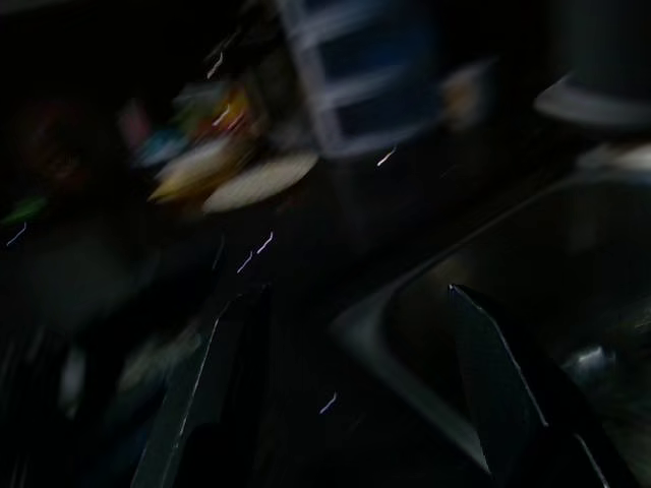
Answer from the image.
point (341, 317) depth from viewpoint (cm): 32.8
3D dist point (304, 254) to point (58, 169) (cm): 77.0
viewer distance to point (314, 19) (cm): 60.5
